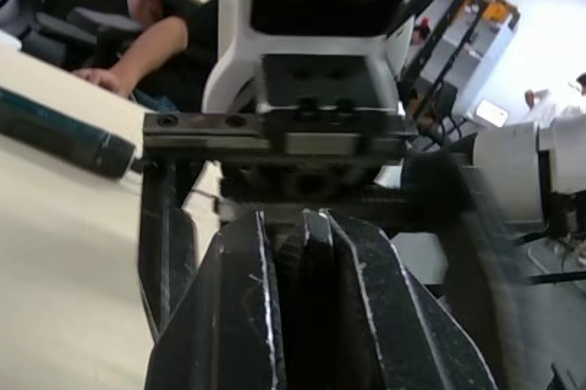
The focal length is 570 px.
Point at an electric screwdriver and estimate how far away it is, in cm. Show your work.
Pixel: (36, 124)
Opposite edges: (32, 144), (47, 107)
Apparent size = sqrt((47 - 32)^2 + (144 - 107)^2) = 40 px
True size ≈ 3.6 cm
Depth = focal length * true size / apparent size = 570 * 3.6 / 40 = 51.3 cm
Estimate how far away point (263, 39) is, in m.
0.156
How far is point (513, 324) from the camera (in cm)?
11.6
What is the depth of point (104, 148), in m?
0.519
